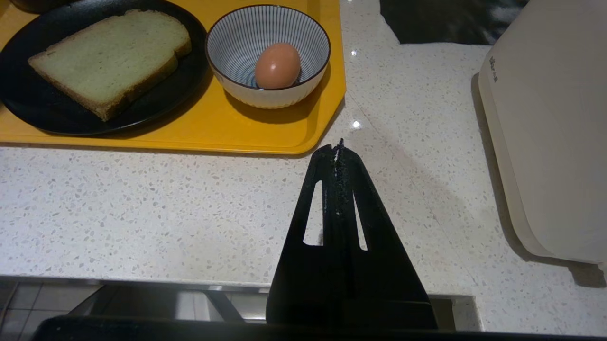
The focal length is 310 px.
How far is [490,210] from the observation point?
288 millimetres

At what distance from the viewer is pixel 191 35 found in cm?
33.7

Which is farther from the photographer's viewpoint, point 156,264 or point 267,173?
point 267,173

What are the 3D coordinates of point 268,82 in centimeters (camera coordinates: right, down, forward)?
(-3.6, -8.7, 29.1)

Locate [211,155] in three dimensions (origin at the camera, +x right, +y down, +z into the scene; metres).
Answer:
(-0.089, -0.017, 0.290)

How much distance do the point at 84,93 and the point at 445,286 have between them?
0.364m

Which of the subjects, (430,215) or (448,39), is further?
(448,39)

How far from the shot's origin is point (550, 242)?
0.224 metres

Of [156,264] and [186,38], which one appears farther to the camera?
[186,38]

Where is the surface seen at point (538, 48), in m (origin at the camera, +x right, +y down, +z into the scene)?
(0.189, -0.102, 0.246)

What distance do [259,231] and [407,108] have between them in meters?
0.209

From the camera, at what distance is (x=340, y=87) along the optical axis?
30.5 centimetres

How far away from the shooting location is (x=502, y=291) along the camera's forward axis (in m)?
0.254

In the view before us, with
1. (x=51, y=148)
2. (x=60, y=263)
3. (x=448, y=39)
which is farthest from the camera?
(x=448, y=39)

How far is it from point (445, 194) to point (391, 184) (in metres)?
0.052

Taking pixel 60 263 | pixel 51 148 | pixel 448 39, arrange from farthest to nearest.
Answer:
pixel 448 39 → pixel 51 148 → pixel 60 263

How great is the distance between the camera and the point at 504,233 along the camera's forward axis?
0.912ft

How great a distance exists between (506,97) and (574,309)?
18.9 cm

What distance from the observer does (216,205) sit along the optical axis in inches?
10.58

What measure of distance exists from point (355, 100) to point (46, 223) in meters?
0.309

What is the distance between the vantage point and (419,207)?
28.3 centimetres

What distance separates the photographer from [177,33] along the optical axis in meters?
0.327

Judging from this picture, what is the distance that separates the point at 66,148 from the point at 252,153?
17.3cm
